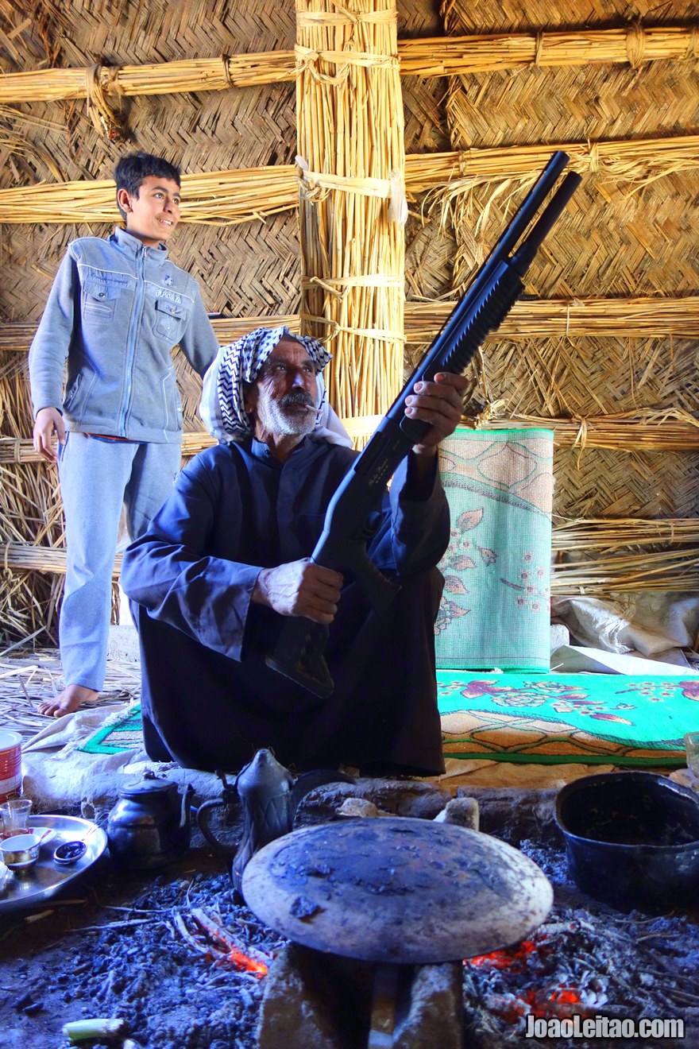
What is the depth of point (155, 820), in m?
1.765
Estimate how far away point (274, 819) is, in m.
1.610
